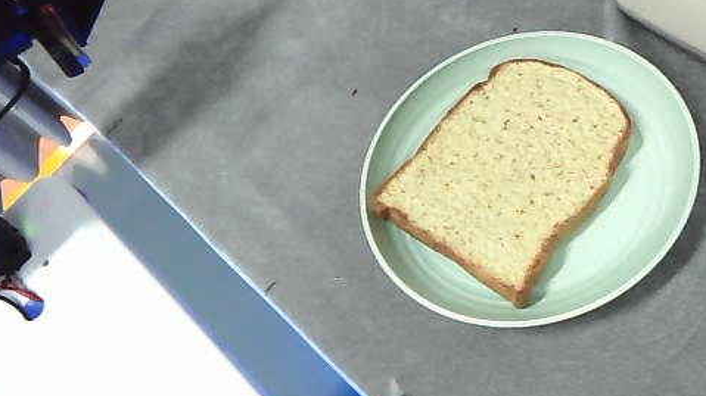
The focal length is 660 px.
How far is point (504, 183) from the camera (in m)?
0.399
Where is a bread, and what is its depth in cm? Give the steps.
Location: (507, 172)
Edge pixels: (445, 256), (575, 72)
Span in pixels = sqrt((575 - 445)^2 + (256 - 72)^2) = 225 px
Physical span: about 14.3 cm
Distance from the camera = focal length * physical span / span in pixels = 660 * 14.3 / 225 = 41.9 cm
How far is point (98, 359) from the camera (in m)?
0.466
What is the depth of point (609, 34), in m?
0.441
